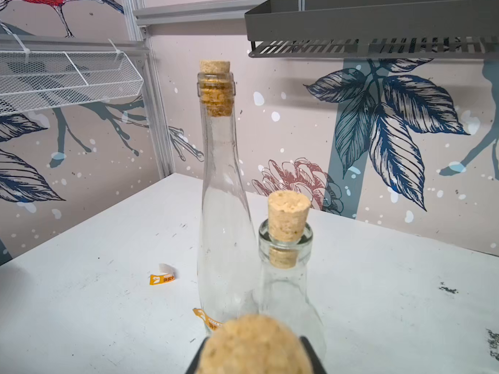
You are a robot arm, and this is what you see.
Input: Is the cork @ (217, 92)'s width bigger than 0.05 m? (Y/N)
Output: N
